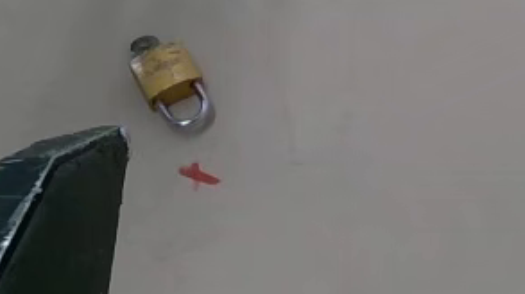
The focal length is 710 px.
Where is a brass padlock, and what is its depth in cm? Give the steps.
Pixel: (169, 77)
Opposite edges: (145, 96), (198, 69)
Span in pixels = √((198 - 145)² + (96 - 69)²) = 59 px
Real span ≈ 2.2 cm
Depth = focal length × real span / span in pixels = 710 × 2.2 / 59 = 26.5 cm
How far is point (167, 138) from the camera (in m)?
0.264
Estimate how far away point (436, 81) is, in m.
0.276
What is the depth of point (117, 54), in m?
0.290
